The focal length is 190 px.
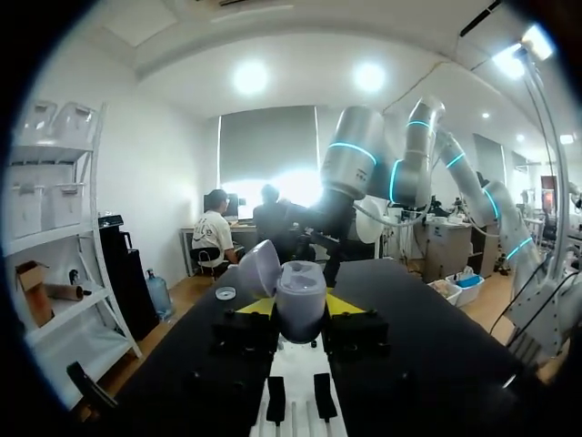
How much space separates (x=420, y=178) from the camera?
32.3cm

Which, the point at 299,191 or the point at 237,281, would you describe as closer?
the point at 237,281

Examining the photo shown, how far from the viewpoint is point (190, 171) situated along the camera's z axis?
242.5 centimetres

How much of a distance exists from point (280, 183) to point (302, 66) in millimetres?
1680

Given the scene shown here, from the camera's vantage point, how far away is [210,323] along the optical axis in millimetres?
358

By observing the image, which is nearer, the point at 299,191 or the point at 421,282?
the point at 421,282

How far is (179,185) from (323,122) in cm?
230.4

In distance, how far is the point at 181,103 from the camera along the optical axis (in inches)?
76.32

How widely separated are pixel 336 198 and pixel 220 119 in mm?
3245

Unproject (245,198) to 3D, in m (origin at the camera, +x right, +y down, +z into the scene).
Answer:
(-0.831, -0.364, 2.828)

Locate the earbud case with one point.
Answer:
(300, 305)

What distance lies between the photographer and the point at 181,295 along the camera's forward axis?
174.4cm

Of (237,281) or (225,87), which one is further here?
(225,87)

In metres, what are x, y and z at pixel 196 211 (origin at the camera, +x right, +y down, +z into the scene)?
(-1.552, -0.169, 2.600)

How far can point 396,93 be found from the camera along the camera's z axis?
201.8 cm

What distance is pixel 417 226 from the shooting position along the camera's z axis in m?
1.976

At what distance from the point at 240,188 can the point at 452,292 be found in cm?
295.5

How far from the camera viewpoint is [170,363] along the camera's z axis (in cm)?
20.9
